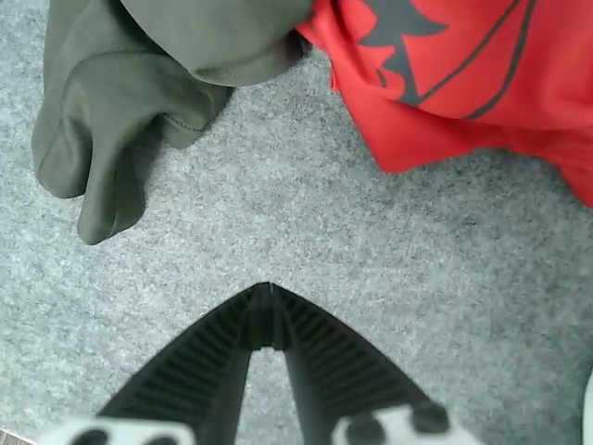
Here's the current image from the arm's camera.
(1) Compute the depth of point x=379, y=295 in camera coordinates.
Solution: 9.1 in
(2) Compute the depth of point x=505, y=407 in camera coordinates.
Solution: 9.6 in
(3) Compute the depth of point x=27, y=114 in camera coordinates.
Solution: 8.6 in
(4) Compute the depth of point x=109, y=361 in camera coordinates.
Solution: 9.7 in
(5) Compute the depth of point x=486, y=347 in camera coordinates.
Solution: 9.3 in
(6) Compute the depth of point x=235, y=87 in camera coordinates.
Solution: 8.4 in
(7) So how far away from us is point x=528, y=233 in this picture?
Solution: 8.7 in
